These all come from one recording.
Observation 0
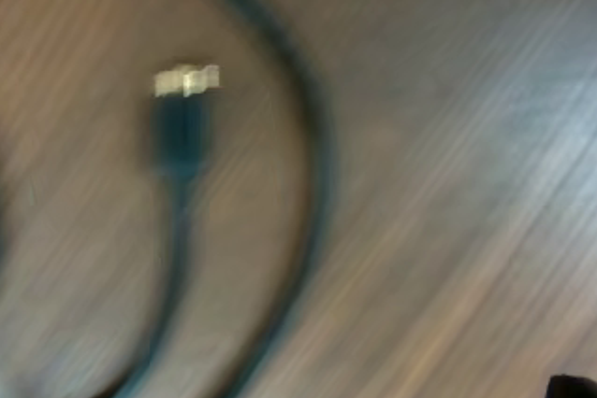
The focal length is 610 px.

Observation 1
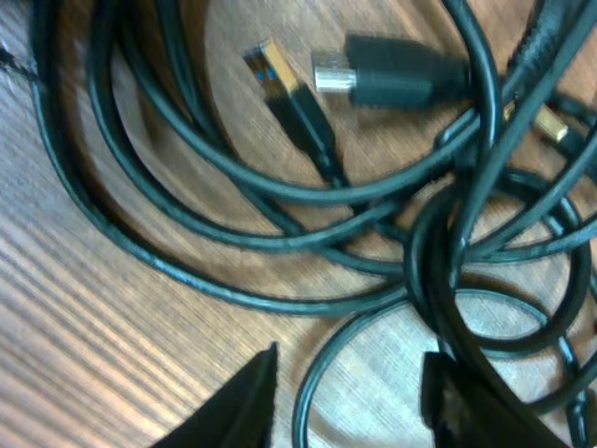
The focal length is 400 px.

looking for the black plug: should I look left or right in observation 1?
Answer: right
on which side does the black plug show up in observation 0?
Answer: left
